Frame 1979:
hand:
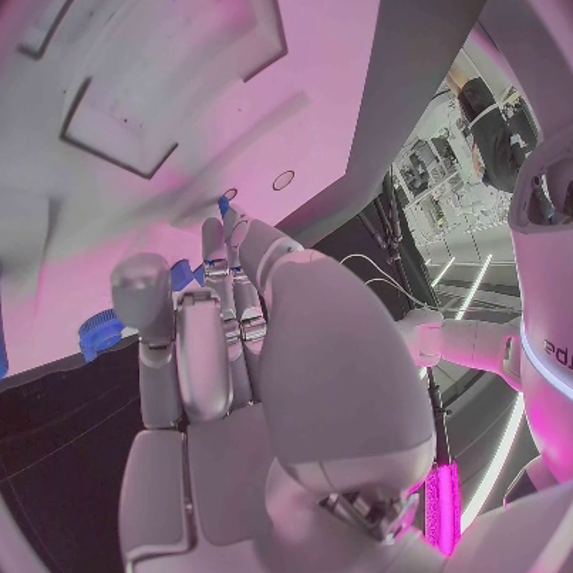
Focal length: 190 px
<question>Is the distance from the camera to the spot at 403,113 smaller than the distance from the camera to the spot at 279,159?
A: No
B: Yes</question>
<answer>A: No</answer>
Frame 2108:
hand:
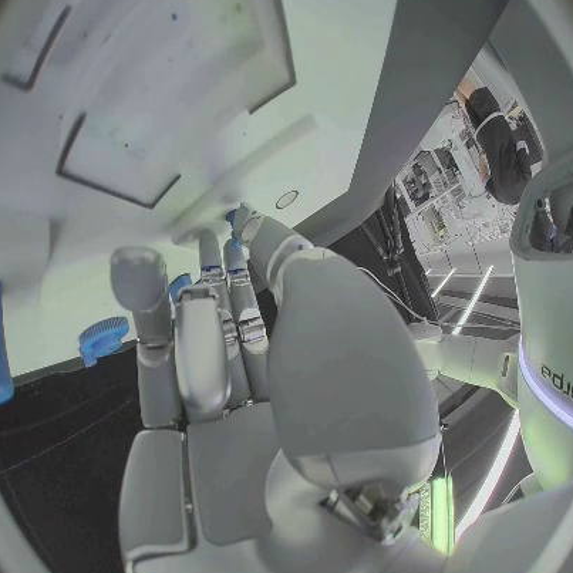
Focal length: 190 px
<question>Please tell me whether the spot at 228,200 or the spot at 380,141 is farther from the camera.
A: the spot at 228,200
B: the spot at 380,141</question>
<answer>B: the spot at 380,141</answer>
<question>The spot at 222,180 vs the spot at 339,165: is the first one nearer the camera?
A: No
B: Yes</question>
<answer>B: Yes</answer>
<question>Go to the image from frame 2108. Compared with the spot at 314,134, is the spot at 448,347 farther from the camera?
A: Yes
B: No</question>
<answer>A: Yes</answer>
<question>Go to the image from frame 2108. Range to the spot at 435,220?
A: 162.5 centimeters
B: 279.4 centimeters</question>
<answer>B: 279.4 centimeters</answer>
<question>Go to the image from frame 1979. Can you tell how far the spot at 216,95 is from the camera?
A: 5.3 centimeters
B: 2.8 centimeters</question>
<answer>A: 5.3 centimeters</answer>
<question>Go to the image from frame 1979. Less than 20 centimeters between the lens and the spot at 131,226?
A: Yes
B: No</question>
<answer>A: Yes</answer>
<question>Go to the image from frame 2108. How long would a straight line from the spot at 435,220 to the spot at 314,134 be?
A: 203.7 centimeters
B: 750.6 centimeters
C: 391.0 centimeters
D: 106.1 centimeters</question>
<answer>C: 391.0 centimeters</answer>
